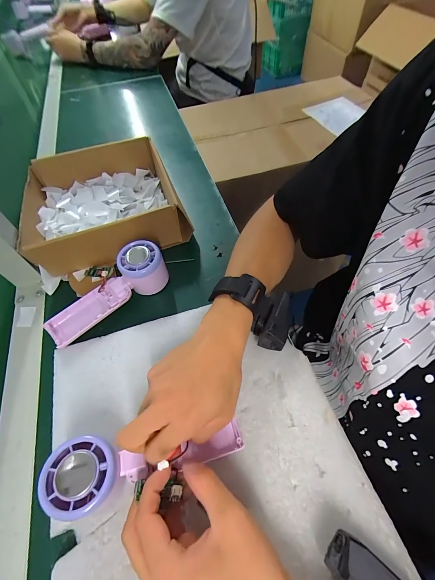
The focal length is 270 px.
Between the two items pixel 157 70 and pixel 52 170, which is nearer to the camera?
pixel 52 170

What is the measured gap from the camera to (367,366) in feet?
0.768

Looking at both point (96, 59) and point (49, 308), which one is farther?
point (96, 59)

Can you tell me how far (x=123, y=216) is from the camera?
1.426 ft

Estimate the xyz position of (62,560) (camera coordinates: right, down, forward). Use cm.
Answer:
(-12.9, 22.6, 22.3)

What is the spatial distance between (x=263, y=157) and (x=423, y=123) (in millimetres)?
658

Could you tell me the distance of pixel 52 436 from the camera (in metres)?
0.272

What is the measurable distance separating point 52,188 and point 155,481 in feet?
1.531

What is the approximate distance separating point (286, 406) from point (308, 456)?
4.6cm

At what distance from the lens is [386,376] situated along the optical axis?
222mm

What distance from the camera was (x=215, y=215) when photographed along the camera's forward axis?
1.485 feet

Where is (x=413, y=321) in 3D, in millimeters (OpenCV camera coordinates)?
(155, 25, 211)

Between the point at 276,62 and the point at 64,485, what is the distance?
2.932 meters

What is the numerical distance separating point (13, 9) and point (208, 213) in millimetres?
1485

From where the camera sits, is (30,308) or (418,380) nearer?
(418,380)

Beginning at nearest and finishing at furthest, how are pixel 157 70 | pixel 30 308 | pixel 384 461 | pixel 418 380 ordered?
pixel 418 380, pixel 384 461, pixel 30 308, pixel 157 70

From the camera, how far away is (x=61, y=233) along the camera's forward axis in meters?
0.396

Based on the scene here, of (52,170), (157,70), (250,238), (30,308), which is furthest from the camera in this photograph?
(157,70)

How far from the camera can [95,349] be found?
12.67 inches

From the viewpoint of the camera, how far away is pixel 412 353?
0.695ft

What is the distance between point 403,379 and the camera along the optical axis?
0.216 metres

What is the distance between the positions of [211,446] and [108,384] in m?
0.132

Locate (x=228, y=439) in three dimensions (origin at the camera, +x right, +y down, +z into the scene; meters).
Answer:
(0.011, 0.147, 0.263)
